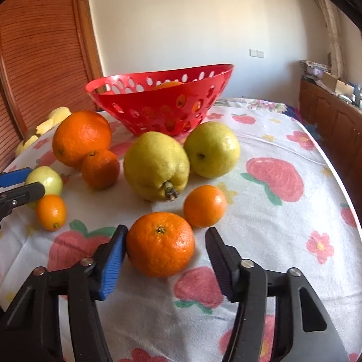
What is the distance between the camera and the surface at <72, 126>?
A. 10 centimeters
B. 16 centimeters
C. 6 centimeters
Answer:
B.
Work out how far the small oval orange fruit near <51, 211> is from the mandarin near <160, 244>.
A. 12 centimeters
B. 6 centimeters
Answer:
A.
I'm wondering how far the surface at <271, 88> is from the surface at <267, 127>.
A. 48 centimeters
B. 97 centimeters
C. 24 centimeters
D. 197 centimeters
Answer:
D.
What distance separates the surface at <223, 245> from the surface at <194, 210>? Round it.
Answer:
4 centimeters
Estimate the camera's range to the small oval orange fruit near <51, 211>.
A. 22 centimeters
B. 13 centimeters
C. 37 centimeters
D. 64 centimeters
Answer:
B.
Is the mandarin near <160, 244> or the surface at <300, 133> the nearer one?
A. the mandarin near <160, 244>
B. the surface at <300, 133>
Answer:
A.
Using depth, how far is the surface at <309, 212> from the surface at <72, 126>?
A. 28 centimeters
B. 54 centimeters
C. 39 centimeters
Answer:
A.
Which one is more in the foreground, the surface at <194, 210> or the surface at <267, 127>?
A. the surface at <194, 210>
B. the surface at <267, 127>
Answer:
A.
